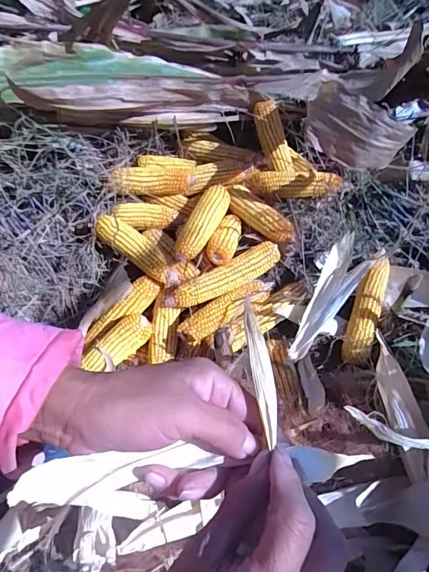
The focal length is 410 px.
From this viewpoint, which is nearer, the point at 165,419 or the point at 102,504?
the point at 165,419

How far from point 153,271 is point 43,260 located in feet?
0.684

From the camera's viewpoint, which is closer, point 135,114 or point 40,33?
point 135,114

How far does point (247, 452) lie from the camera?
0.767ft

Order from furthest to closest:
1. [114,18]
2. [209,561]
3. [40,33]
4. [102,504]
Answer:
[40,33] > [114,18] > [102,504] > [209,561]

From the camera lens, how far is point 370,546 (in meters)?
0.557

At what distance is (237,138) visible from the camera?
85.0 centimetres

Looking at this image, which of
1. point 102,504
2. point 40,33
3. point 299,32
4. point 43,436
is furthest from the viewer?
point 299,32

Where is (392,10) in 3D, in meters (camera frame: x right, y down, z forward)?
(0.554, -0.861, 1.263)

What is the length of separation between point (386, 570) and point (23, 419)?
0.535m

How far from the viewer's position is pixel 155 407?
0.215 metres

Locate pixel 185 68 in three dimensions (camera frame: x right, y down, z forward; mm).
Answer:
(-60, -460, 868)

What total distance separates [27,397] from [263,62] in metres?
0.889

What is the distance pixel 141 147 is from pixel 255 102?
9.79 inches

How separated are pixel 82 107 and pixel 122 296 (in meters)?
0.335

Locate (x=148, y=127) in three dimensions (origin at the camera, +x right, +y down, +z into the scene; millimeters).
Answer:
(-130, -314, 818)

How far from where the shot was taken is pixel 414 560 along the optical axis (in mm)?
521

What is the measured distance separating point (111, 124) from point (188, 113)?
0.151 metres

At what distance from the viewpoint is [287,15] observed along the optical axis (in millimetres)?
1157

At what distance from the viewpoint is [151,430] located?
21.4cm

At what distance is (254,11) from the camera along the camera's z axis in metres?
1.143

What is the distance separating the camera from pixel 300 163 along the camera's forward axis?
2.814 ft
